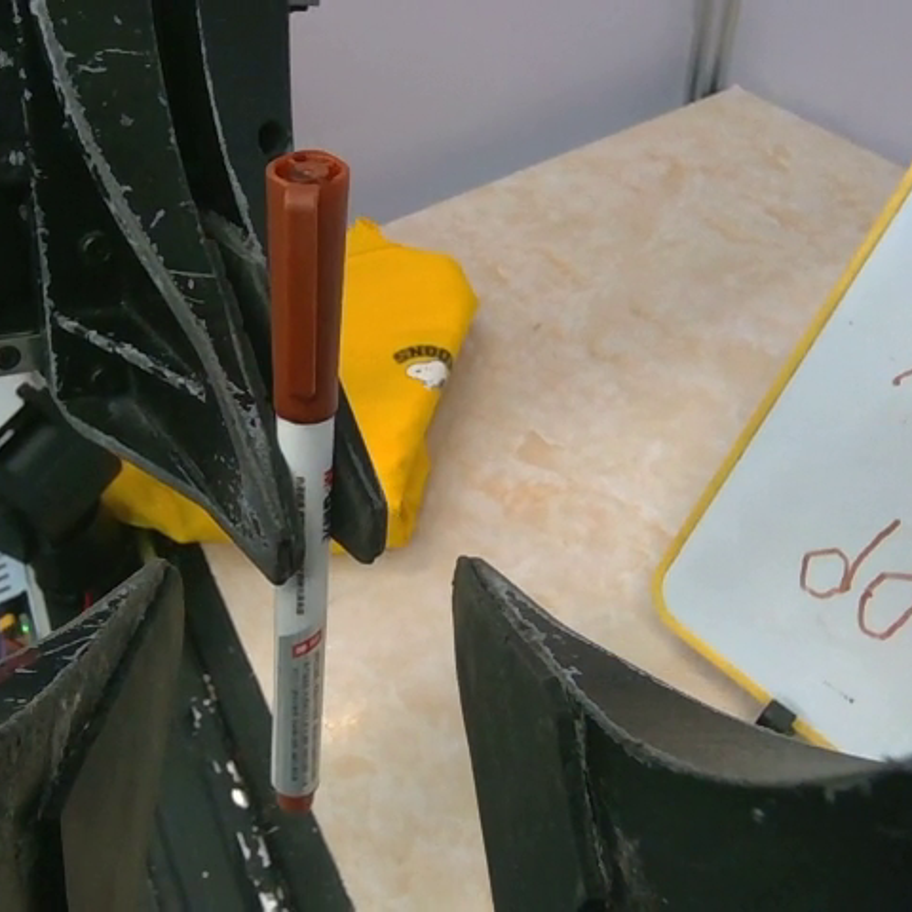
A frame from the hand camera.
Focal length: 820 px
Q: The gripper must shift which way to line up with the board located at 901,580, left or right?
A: right
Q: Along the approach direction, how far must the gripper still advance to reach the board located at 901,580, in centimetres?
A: 11.8 centimetres
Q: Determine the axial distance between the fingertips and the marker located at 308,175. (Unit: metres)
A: 0.025 metres
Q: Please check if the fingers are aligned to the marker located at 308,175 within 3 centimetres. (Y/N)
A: N
